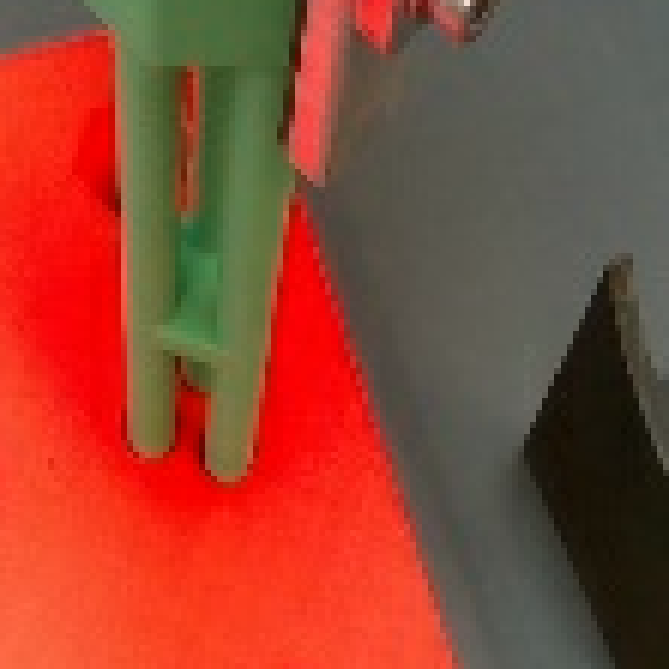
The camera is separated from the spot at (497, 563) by 11.6 in.
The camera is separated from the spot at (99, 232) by 10.3 in.
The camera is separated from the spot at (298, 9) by 4.6 in.
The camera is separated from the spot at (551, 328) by 13.1 in.
